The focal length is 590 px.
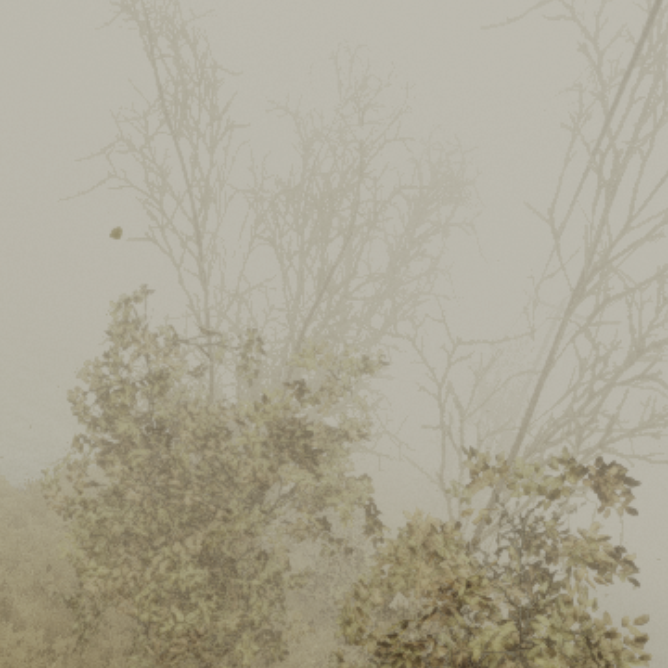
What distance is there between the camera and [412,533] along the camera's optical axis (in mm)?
5772

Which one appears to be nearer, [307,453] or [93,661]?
[307,453]

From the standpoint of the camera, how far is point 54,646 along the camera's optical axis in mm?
8014

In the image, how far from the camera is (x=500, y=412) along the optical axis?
24.4 m

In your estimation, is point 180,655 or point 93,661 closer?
point 180,655

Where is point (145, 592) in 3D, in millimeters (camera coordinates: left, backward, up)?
(2504, -7396, -3474)

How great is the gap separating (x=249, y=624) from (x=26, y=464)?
11352 millimetres

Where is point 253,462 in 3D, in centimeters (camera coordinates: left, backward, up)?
(102, -735, -169)

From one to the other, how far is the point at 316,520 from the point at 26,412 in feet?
62.0

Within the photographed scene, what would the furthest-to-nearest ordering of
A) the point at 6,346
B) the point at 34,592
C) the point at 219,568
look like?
1. the point at 6,346
2. the point at 34,592
3. the point at 219,568

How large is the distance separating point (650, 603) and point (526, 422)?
26.7 m

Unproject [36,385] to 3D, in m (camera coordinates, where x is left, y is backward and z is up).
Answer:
(13.78, -27.44, -2.62)

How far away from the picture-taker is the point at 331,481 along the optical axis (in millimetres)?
7401

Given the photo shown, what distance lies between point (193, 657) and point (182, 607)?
739 mm

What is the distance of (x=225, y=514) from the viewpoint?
748 centimetres

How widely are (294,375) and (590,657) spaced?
29.1ft

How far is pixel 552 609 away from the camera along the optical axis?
428 centimetres

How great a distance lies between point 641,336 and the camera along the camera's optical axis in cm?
1021

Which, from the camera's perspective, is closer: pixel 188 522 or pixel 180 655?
pixel 180 655

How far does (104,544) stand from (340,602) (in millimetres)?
4051

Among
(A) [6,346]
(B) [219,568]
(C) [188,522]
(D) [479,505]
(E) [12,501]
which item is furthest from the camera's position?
(A) [6,346]

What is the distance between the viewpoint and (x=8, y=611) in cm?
914

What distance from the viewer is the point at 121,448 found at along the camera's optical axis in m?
8.58
